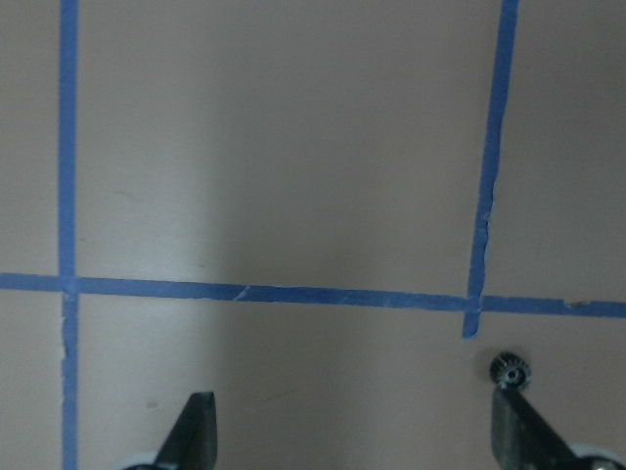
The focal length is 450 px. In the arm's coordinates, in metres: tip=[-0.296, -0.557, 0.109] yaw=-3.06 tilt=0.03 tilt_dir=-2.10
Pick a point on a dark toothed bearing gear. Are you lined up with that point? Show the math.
Dark toothed bearing gear: at (510, 371)
Spot straight below the gripper: (334, 314)
Error right in the picture ~ 0.106 m
Error up in the picture ~ -0.037 m
Picture right, in the arm's axes = (cos(yaw), sin(yaw)) = (cos(-3.06), sin(-3.06)) = (-0.997, -0.082)
Picture up, in the arm's axes = (-sin(yaw), cos(yaw)) = (0.082, -0.997)
Move = error right * picture right + error up * picture up = 0.106 * (-0.997, -0.082) + (-0.037) * (0.082, -0.997) = (-0.109, 0.028) m
Target = tip + move = (-0.296, -0.557) + (-0.109, 0.028) = (-0.405, -0.529) m
Length of the move = sqrt((-0.109)**2 + 0.028**2) = 0.113 m
Lined up (within 0.02 m)? 0.113 >= 0.02, so no
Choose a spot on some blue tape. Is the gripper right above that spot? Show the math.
Blue tape: at (476, 247)
Spot straight below the gripper: (334, 314)
Error right in the picture ~ 0.085 m
Error up in the picture ~ 0.039 m
Picture right, in the arm's axes = (cos(yaw), sin(yaw)) = (cos(-3.06), sin(-3.06)) = (-0.997, -0.082)
Picture up, in the arm's axes = (-sin(yaw), cos(yaw)) = (0.082, -0.997)
Move = error right * picture right + error up * picture up = 0.085 * (-0.997, -0.082) + 0.039 * (0.082, -0.997) = (-0.082, -0.046) m
Target = tip + move = (-0.296, -0.557) + (-0.082, -0.046) = (-0.378, -0.603) m
Length of the move = sqrt((-0.082)**2 + (-0.046)**2) = 0.094 m
Lined up (within 0.02 m)? 0.094 >= 0.02, so no
